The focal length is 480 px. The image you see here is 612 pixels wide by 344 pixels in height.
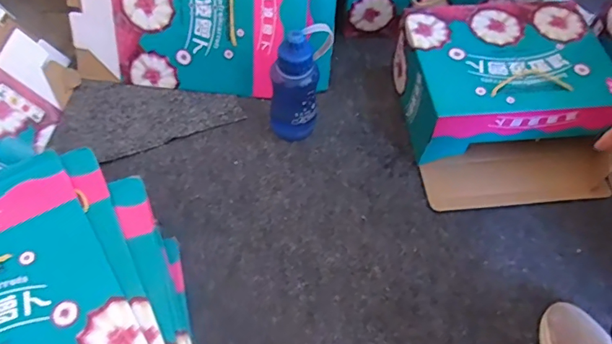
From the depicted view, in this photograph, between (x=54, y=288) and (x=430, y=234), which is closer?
(x=54, y=288)

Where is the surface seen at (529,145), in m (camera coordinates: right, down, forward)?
(0.395, -0.048, 0.842)

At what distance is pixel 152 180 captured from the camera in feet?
2.759

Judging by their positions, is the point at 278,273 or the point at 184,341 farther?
the point at 278,273

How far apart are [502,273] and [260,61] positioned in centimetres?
57.2

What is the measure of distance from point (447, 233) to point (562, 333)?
21.6 centimetres

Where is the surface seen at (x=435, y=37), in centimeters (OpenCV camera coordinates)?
(23.2, -24.1, 85.4)

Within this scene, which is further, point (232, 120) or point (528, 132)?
point (232, 120)

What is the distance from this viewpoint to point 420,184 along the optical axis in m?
0.859

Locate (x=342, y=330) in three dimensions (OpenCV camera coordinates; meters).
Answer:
(0.055, 0.239, 0.717)

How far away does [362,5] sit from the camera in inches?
39.65

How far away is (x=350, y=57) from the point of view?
1.032m

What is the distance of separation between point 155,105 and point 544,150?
2.399 ft

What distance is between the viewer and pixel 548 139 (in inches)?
32.90

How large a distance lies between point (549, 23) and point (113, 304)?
88.4cm

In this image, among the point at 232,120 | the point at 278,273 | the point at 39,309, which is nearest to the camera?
the point at 39,309

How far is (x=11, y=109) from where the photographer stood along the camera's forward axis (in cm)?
83.3

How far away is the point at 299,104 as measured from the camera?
0.819m

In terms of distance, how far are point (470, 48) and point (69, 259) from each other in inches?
28.26

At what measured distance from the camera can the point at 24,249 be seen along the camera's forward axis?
0.599 m

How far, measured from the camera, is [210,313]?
0.722 m

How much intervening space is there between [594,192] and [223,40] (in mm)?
736

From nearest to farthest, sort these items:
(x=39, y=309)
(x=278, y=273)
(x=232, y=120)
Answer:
(x=39, y=309), (x=278, y=273), (x=232, y=120)
